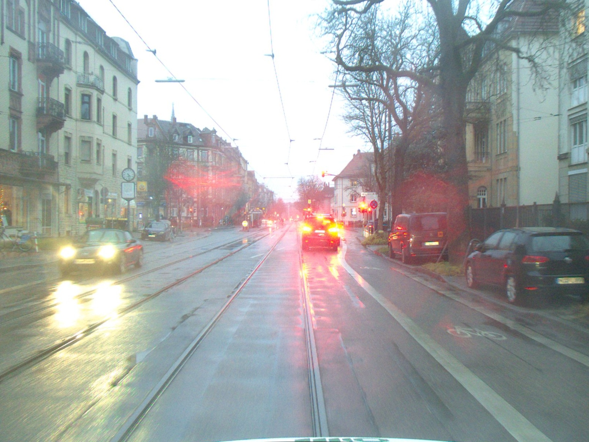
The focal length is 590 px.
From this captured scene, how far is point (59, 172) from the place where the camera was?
42.7m

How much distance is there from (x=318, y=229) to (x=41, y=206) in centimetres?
2037

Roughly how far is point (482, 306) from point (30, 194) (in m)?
35.2

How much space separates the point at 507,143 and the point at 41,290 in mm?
36271

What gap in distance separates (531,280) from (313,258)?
13.1 m

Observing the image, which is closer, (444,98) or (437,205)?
(444,98)

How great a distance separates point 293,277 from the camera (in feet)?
52.2

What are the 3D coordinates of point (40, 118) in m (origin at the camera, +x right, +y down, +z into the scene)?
(-16.54, -6.39, 39.12)

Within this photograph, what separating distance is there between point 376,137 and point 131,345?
1224 inches

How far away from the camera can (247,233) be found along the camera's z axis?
7232cm

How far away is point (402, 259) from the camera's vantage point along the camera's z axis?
72.8 ft

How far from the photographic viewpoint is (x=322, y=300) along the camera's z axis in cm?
1145

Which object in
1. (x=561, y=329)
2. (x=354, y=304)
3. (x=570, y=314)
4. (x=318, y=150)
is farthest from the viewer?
(x=318, y=150)

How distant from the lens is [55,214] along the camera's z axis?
42393 millimetres

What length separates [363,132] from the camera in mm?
40298

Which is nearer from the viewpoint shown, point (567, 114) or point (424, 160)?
point (567, 114)

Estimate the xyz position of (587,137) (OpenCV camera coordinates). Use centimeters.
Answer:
(1510, -412, 3022)

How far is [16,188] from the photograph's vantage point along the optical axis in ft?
120

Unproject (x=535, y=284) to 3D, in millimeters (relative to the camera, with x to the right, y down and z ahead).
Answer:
(4562, 1139, 11138)

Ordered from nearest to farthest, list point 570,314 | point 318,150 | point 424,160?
point 570,314 → point 424,160 → point 318,150

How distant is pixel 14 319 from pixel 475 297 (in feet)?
29.0

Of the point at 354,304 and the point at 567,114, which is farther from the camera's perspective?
the point at 567,114

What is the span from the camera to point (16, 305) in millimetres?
10930
